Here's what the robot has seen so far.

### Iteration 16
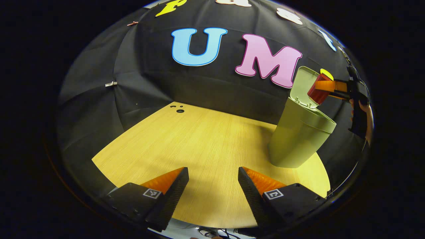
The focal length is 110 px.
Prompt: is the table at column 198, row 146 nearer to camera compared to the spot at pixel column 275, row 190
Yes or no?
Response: no

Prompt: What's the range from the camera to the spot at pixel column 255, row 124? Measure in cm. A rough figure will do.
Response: 69

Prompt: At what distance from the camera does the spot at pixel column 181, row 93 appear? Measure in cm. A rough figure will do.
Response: 70


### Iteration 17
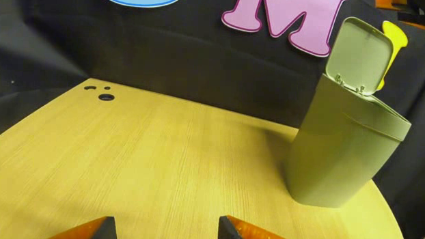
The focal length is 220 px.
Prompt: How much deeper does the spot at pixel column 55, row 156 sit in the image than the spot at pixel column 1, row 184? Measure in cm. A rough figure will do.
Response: 12

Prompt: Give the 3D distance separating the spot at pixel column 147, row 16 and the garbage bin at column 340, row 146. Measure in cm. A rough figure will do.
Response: 62

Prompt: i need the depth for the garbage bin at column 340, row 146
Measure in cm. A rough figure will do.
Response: 37

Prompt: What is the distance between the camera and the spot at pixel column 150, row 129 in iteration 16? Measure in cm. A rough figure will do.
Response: 48

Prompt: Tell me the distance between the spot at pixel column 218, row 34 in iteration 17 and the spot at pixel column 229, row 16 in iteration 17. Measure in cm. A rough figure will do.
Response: 7

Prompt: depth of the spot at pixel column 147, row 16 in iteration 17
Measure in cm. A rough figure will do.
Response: 56

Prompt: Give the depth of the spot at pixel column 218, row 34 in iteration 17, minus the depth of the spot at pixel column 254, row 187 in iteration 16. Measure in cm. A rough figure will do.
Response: 52

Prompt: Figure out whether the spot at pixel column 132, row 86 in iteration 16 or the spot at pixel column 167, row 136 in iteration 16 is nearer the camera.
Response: spot at pixel column 167, row 136 in iteration 16

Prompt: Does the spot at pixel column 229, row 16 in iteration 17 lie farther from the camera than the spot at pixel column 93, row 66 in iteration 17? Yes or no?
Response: no

